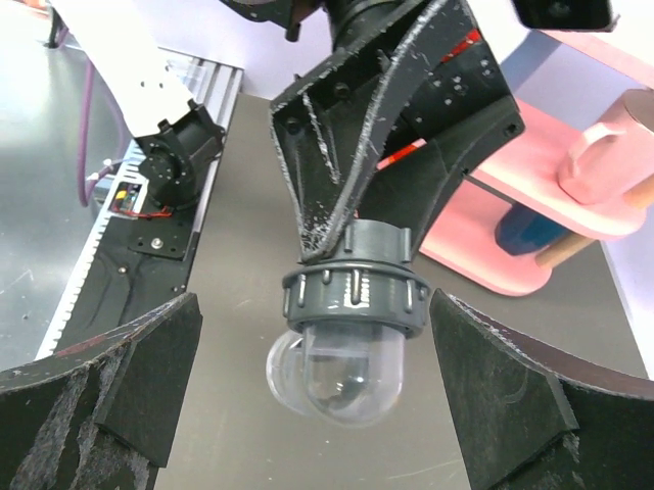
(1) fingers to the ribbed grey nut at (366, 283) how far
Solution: About 2.3 centimeters.
